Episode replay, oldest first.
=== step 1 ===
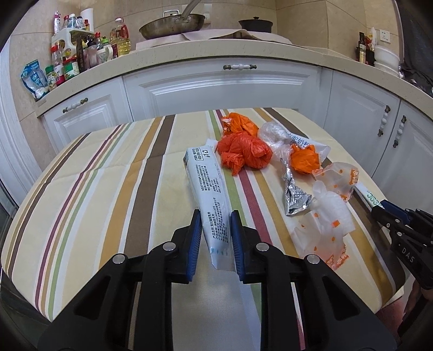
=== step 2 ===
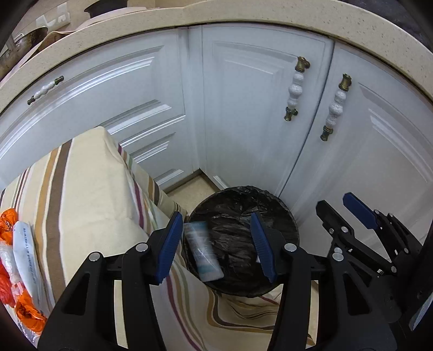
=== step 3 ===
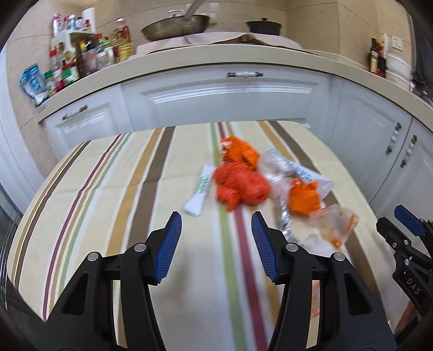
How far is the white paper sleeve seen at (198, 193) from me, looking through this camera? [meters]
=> 0.238 metres.
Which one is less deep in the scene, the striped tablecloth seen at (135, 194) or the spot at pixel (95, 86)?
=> The striped tablecloth seen at (135, 194).
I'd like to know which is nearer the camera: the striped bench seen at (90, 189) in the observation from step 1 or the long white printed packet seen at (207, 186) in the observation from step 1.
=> The long white printed packet.
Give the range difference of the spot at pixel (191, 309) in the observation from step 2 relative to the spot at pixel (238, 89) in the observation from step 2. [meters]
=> -0.202 metres.
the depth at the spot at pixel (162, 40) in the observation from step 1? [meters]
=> 0.479 metres.
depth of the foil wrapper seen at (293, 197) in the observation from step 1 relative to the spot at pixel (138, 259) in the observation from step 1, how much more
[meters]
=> 0.107 metres.
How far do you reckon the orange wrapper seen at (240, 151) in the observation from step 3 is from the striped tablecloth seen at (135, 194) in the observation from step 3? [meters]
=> 0.187 metres.
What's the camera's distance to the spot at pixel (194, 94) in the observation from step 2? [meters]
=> 0.511 metres.
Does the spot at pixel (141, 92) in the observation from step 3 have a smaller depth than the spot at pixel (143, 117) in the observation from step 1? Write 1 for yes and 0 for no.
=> 1
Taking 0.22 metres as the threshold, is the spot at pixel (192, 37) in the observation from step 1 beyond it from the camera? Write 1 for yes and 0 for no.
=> 1
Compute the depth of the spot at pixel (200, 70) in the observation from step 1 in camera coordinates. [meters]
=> 0.465 metres.
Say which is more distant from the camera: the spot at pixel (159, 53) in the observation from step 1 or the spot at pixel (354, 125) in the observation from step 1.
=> The spot at pixel (354, 125) in the observation from step 1.
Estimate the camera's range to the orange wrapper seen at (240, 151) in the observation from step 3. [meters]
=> 0.265 metres.
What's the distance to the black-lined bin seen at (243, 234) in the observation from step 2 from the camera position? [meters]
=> 0.425 metres.
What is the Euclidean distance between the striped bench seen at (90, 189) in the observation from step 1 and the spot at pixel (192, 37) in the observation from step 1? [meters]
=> 0.578 metres.
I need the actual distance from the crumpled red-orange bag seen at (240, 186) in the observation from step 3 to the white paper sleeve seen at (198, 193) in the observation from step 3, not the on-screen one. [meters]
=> 0.064 metres.
